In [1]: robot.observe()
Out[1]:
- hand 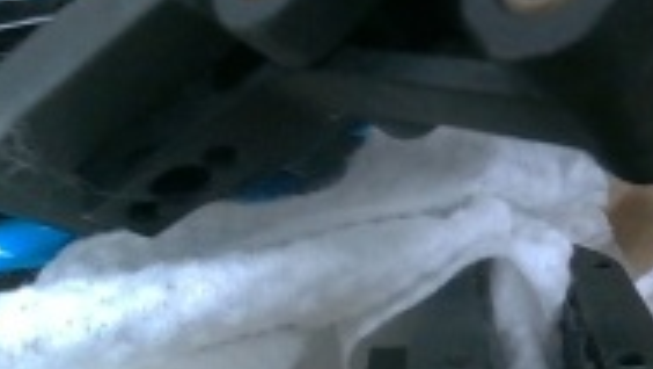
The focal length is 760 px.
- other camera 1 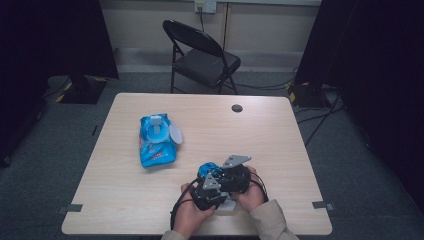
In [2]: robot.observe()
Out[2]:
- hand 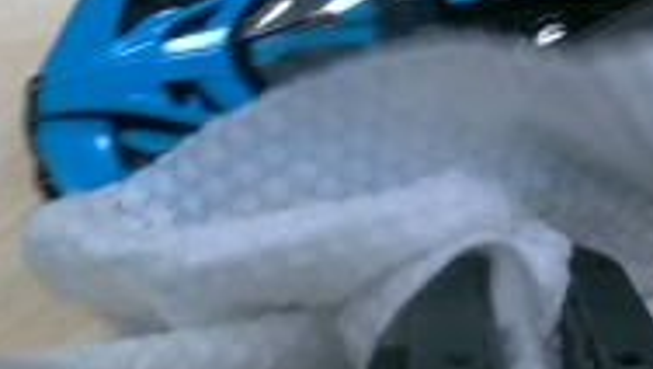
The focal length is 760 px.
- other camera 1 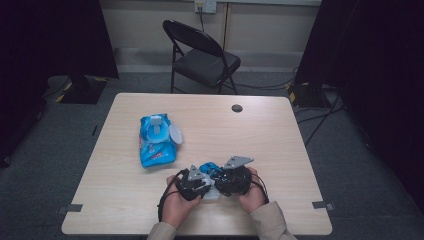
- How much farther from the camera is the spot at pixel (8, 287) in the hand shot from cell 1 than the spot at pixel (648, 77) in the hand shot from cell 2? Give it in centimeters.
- 2.2cm.
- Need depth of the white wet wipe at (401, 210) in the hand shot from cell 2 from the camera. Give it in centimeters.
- Roughly 7.8cm.
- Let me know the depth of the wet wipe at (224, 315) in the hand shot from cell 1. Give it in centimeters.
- Roughly 7.7cm.
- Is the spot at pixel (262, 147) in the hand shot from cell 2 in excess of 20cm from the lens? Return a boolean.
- False
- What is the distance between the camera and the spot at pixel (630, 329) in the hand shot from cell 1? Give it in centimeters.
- Roughly 6.6cm.
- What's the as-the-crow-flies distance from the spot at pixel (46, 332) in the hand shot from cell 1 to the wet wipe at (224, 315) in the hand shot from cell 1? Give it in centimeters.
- Roughly 1.7cm.
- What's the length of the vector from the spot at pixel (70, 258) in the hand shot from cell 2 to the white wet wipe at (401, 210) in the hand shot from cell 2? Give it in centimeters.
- Roughly 3.4cm.
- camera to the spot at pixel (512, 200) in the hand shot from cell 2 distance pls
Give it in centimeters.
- Roughly 8.2cm.
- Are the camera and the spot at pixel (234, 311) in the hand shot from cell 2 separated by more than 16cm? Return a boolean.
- False
